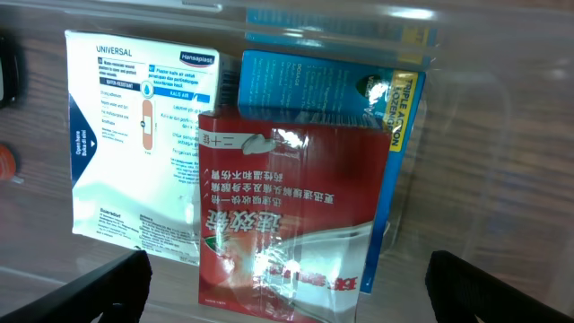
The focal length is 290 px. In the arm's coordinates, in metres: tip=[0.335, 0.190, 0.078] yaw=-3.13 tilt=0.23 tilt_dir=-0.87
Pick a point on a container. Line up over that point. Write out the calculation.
Container: at (482, 202)
Spot straight below the gripper: (292, 234)
Gap right in the picture ≈ 0.100 m
Gap up in the picture ≈ -0.005 m (as if seen from straight overhead; perspective puts the point's pixel above the landing spot)
Picture right, in the arm's axes = (cos(yaw), sin(yaw)) = (cos(-3.13), sin(-3.13)) = (-1.000, -0.012)
Picture up, in the arm's axes = (-sin(yaw), cos(yaw)) = (0.012, -1.000)
Move = gap right × picture right + gap up × picture up = 0.100 × (-1.000, -0.012) + (-0.005) × (0.012, -1.000) = (-0.100, 0.004) m
New position = tip + move = (0.335, 0.190) + (-0.100, 0.004) = (0.235, 0.194) m
Distance to move = √((-0.100)² + 0.004²) = 0.100 m
Lined up before the move (within 0.02 m)? 0.100 ≥ 0.02, so no
